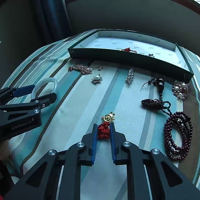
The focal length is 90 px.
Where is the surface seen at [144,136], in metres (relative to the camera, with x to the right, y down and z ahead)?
(0.062, 0.050, 0.114)

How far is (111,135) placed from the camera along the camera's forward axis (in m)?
0.09

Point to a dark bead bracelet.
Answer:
[179,135]

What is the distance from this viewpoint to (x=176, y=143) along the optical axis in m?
0.10

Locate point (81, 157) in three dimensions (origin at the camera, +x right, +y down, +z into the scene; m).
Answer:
(-0.016, 0.046, 0.064)

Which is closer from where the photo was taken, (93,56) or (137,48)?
(93,56)

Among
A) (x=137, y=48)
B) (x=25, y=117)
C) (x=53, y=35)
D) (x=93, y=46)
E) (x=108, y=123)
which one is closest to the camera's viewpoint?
(x=25, y=117)

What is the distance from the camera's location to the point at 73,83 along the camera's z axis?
19.1 centimetres

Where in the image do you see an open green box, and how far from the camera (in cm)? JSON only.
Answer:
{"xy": [133, 59], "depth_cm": 18.2}

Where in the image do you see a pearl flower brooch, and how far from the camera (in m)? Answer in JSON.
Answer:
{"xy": [96, 78], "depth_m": 0.181}

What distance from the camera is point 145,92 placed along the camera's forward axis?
0.506 ft

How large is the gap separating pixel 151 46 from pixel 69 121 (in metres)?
0.34

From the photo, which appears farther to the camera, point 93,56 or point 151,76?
point 93,56

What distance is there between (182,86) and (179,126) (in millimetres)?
87

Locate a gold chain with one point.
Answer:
(82,69)

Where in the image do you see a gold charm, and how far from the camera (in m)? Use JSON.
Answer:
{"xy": [108, 117], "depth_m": 0.134}

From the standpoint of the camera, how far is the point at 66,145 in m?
0.12

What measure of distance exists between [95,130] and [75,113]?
0.06 meters

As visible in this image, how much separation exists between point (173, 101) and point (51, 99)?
21.8 cm

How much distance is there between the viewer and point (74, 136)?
0.13 metres

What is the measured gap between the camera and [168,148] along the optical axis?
0.09 m

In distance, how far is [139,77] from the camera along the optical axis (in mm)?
177
